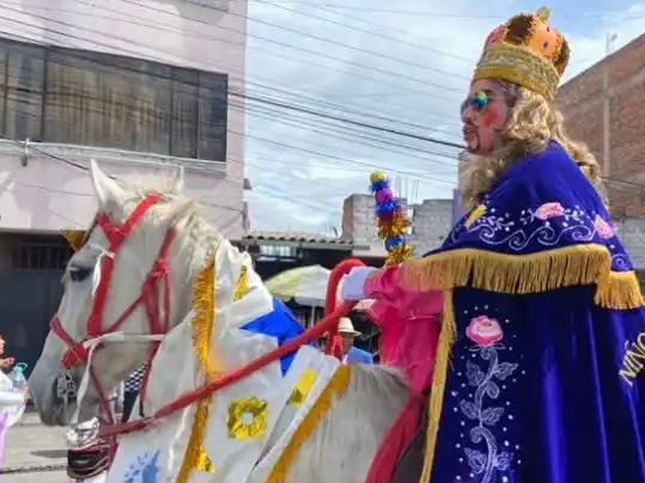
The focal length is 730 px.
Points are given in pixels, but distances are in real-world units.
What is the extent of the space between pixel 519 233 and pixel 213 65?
558 inches

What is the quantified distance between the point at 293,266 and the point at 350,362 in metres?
14.6

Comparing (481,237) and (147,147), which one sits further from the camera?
(147,147)

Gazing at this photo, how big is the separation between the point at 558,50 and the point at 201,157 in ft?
43.8

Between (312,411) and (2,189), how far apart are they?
13.2 meters

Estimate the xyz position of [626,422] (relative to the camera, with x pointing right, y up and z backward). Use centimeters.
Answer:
(83, -50, -193)

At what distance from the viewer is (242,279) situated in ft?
8.60

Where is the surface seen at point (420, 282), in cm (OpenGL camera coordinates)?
(27, -11, -199)

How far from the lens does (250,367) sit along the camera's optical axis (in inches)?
94.7

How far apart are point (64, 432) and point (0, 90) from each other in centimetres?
640

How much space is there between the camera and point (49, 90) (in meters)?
14.3

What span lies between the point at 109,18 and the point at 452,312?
14.1 meters

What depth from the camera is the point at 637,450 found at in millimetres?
1916

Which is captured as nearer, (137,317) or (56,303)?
(137,317)

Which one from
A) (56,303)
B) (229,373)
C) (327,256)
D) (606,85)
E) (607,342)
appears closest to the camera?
(607,342)

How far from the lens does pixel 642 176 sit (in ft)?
67.9

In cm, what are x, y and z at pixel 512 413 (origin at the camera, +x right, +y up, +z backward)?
(51, -46, -192)

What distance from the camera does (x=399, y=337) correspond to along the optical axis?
2553 millimetres

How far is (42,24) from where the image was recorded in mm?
14203

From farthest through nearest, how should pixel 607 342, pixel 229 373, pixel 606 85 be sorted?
1. pixel 606 85
2. pixel 229 373
3. pixel 607 342

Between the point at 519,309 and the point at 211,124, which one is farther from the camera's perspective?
the point at 211,124

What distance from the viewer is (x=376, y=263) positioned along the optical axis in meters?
17.2

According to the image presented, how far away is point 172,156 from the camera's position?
14988 mm
